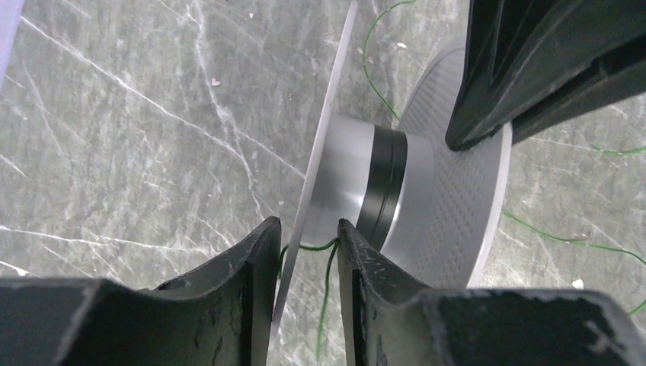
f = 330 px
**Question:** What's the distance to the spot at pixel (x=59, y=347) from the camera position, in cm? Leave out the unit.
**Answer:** 3.0

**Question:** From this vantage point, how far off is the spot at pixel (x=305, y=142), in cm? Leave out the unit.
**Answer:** 32.1

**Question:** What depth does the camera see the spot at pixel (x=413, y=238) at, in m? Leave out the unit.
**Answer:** 0.171

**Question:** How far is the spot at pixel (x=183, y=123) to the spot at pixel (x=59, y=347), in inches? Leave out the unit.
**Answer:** 13.5

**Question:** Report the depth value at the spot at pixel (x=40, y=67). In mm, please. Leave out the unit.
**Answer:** 368

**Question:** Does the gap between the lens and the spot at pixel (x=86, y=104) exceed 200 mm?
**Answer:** yep

